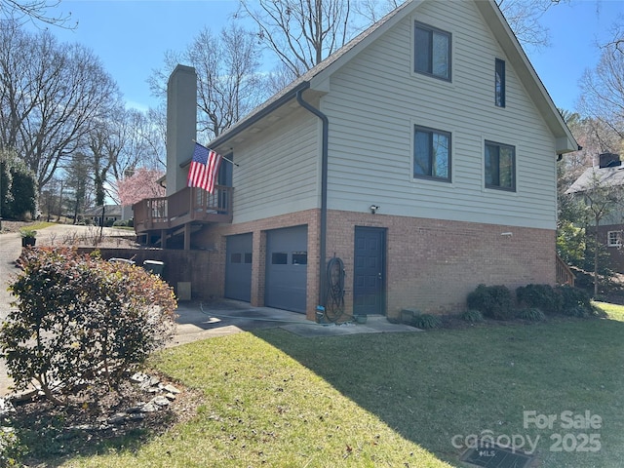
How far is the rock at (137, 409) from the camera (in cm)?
447.7
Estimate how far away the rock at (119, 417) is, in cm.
425.0
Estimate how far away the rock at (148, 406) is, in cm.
451.6
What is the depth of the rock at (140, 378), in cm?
543.4
